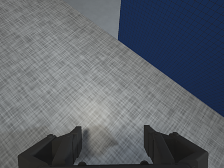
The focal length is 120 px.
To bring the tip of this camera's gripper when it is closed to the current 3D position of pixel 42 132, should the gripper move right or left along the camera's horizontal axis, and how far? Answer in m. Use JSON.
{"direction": "left", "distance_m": 0.084}

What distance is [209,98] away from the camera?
0.555 meters

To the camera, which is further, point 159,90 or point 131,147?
point 159,90

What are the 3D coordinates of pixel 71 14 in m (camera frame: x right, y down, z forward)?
(-0.071, -0.123, 0.210)

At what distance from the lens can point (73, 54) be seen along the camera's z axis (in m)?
0.181

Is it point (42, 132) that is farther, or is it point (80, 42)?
point (80, 42)

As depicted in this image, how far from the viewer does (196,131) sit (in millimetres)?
145

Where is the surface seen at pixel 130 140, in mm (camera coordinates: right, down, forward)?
(21, 66, 140)

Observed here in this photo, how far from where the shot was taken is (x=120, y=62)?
6.96 inches

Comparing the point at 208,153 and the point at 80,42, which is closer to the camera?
the point at 208,153

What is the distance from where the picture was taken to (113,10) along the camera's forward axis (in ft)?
3.917

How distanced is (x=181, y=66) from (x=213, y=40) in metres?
0.173

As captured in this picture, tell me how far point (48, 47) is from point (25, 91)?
7.3 cm

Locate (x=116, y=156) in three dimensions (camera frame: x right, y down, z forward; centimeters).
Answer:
(0.5, 8.1, 13.4)

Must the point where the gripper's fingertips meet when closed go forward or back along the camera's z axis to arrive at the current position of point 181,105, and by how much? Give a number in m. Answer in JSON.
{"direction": "forward", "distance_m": 0.033}

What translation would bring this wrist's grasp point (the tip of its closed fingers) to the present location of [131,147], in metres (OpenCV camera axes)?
(0.021, 0.019, 0.015)

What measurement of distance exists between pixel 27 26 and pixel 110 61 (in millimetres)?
153

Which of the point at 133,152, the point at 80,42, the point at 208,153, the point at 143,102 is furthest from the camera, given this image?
the point at 80,42

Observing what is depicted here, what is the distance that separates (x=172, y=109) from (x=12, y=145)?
0.197m

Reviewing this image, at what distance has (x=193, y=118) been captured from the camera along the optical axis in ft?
0.491

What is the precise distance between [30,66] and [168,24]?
46.4 centimetres

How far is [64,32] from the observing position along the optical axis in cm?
19.6

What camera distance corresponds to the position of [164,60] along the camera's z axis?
0.587 meters

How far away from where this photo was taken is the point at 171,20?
0.420 meters

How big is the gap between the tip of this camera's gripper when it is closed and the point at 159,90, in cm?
8.8

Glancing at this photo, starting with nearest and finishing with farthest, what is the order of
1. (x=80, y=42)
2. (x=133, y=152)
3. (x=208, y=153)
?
(x=208, y=153), (x=133, y=152), (x=80, y=42)

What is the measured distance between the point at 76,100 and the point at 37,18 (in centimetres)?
16.7
